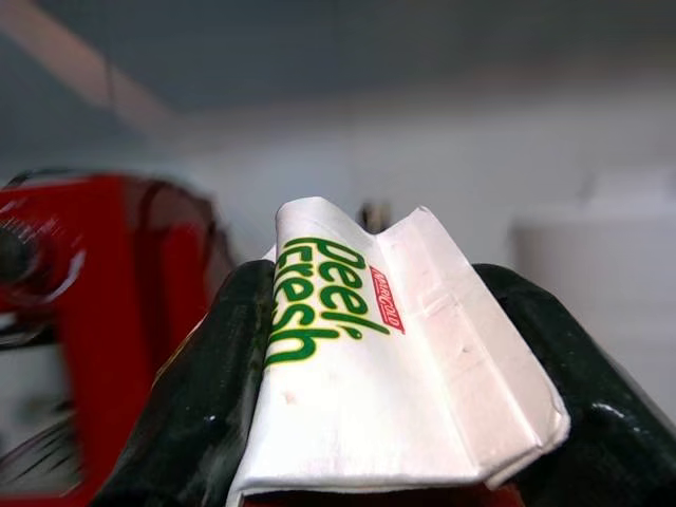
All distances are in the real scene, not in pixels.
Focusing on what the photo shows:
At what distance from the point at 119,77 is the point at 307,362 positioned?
0.557 m

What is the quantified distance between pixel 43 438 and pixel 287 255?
485 millimetres

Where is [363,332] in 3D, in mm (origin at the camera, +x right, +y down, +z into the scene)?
(4, 14, 71)

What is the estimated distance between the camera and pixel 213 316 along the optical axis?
6.9 cm

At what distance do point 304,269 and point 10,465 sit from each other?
1.507ft

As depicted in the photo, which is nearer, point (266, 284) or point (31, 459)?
point (266, 284)

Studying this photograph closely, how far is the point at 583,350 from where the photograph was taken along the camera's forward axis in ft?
0.203

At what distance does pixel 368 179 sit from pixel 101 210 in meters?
0.295

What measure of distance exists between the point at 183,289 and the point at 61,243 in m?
0.091

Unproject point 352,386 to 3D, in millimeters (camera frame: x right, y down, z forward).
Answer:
(2, 20, 63)

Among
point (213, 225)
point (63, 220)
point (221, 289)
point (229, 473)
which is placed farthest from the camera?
point (213, 225)

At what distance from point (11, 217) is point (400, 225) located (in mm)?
308

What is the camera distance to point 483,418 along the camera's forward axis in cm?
6.1

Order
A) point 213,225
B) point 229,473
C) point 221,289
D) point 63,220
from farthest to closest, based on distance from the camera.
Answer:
point 213,225
point 63,220
point 221,289
point 229,473

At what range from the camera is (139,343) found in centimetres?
31.4

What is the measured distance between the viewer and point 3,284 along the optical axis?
303 millimetres

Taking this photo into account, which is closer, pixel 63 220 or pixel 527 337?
pixel 527 337

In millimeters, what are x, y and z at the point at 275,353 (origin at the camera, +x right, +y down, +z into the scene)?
(-10, 16, 66)

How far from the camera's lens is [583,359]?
0.060 meters

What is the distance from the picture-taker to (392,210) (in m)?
0.508

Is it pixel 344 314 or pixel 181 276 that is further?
pixel 181 276

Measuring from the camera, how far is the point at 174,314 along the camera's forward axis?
336 mm

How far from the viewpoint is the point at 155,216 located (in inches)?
13.21
